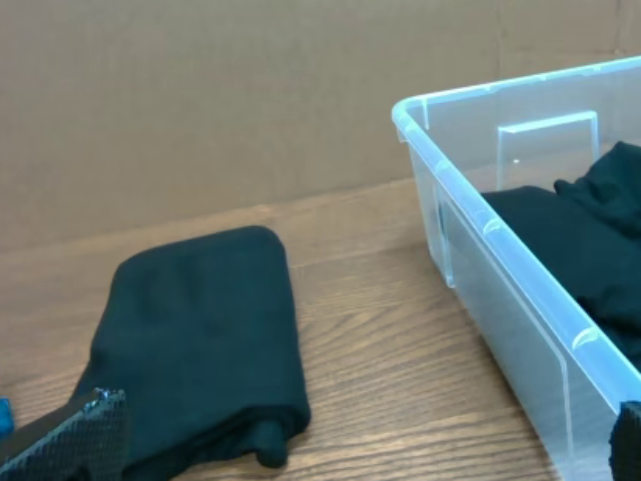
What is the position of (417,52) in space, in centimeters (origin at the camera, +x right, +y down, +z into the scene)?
(10.8, -20.9, 55.2)

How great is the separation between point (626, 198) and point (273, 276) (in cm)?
28.4

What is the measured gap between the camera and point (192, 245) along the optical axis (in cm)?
46.1

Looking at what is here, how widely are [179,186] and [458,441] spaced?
446 millimetres

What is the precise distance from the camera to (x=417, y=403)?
309 millimetres

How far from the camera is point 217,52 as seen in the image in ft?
1.769

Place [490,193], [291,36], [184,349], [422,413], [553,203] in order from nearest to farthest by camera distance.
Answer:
[422,413], [184,349], [553,203], [490,193], [291,36]

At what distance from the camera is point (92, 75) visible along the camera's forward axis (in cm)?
54.4

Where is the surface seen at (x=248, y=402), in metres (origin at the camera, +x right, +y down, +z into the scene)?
(-0.040, 0.091, 0.287)

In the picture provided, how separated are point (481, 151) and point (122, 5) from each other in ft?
1.238

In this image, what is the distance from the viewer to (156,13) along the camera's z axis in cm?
51.8

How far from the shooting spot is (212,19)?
52.4 centimetres

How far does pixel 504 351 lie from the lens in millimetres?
292

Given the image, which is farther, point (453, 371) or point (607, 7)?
point (607, 7)

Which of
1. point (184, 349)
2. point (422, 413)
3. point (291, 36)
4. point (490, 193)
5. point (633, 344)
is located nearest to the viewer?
point (633, 344)

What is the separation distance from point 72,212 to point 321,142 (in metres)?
0.303

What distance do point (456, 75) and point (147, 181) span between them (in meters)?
0.377

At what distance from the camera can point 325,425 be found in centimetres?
30.9

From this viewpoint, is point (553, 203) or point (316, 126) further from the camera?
point (316, 126)

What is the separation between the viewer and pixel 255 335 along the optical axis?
33.7 cm

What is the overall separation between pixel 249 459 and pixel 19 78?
46.2 centimetres

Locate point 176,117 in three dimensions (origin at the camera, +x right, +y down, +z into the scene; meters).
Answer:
(-0.156, -0.135, 0.570)
